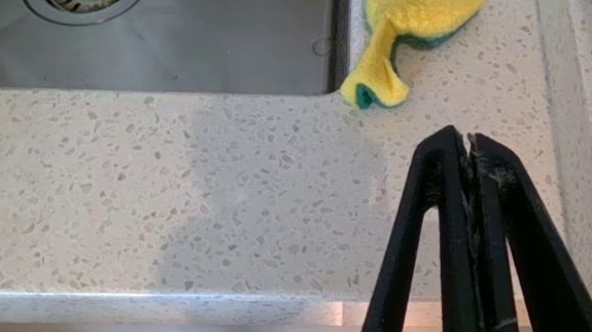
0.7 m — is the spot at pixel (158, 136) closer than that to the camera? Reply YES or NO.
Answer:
YES
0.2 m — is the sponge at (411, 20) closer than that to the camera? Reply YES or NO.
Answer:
NO
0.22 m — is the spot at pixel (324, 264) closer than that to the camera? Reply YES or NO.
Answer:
NO
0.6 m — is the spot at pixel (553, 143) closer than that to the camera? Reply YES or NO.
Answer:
YES
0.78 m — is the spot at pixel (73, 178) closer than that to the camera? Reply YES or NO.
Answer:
YES
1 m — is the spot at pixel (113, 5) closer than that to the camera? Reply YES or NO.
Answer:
YES
